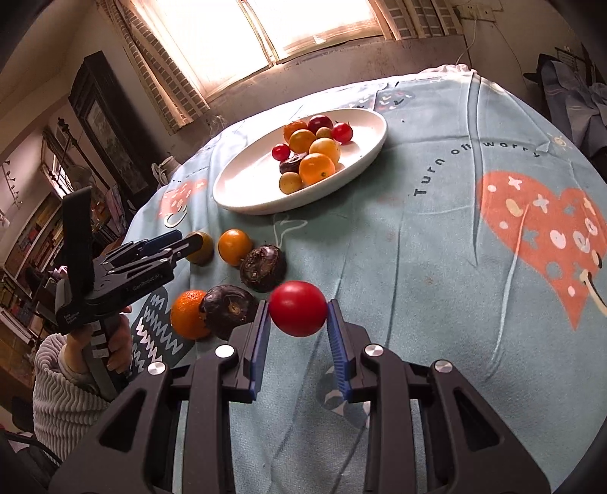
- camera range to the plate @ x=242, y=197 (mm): 311
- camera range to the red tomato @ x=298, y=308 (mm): 107
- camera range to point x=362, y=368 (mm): 70
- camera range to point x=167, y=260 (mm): 172
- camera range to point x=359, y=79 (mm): 861
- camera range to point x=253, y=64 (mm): 880
